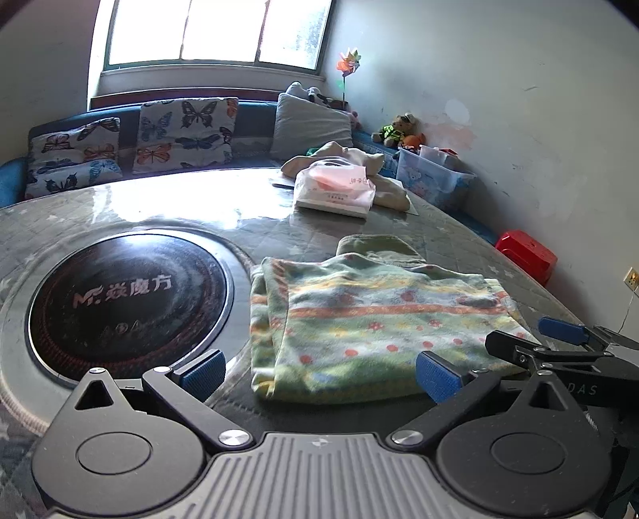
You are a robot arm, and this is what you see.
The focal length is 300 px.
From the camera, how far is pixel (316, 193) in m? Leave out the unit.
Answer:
0.484
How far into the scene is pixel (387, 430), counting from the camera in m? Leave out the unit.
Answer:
0.203
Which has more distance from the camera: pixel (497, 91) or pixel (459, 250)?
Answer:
pixel (497, 91)
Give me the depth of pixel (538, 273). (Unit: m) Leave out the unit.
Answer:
1.178
